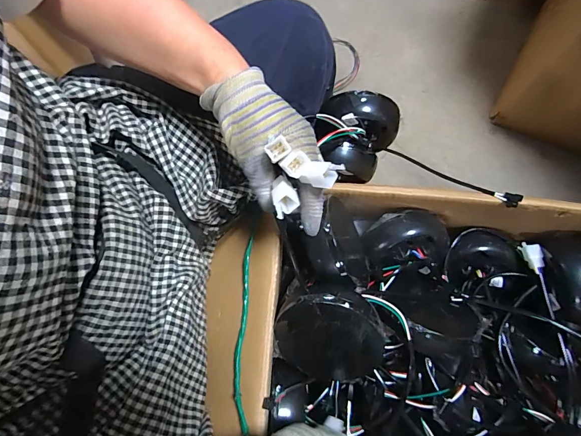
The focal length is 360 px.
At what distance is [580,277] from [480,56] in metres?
0.689

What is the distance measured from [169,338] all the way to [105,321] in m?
0.059

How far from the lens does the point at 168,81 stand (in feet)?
1.053

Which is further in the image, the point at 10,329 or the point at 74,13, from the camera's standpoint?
the point at 74,13

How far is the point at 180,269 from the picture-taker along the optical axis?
0.371 metres

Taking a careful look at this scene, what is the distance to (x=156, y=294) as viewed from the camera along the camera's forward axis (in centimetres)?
34.8

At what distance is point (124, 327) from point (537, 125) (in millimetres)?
912

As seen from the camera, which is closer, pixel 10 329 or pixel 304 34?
pixel 10 329

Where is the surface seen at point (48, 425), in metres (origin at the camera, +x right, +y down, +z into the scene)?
(-0.208, 0.178, 0.304)

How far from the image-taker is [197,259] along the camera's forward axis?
399 millimetres

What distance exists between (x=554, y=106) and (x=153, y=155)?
81.2 cm

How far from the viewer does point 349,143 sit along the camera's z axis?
46.9cm

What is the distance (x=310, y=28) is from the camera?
1.322 ft

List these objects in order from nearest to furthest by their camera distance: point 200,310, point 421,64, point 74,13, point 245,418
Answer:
point 74,13 → point 245,418 → point 200,310 → point 421,64

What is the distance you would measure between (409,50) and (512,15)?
327 mm

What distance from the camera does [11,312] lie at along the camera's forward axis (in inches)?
7.45

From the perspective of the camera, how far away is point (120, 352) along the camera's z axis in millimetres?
334

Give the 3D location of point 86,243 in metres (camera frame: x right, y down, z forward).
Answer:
(-0.163, 0.021, 0.282)

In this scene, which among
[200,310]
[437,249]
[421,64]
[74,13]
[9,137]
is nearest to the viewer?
[9,137]

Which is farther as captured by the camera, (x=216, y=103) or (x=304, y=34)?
(x=304, y=34)

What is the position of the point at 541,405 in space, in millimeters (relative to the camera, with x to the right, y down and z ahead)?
(297, 223, 430)

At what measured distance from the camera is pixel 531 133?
835 millimetres

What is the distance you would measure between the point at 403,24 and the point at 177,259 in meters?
0.872
